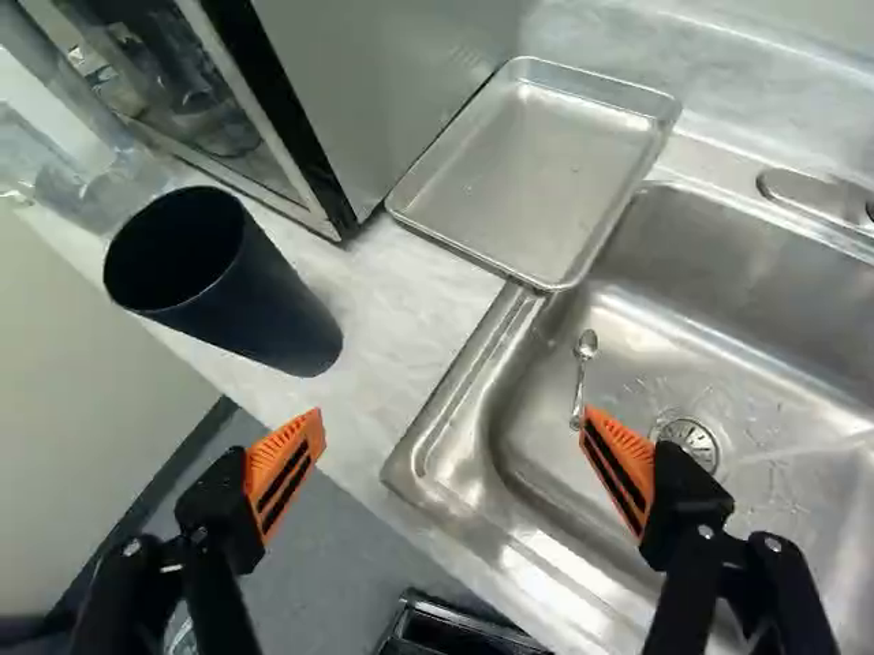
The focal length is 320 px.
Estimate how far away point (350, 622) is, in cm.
83.9
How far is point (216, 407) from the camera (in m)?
1.150
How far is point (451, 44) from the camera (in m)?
0.323
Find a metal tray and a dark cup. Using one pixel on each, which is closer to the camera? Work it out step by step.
Metal tray: at (523, 184), depth ≈ 37.4 cm
Dark cup: at (193, 265), depth ≈ 23.3 cm
Comparison: 23.3 < 37.4
Closer: dark cup
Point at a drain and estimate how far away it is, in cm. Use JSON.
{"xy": [687, 433], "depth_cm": 46.1}
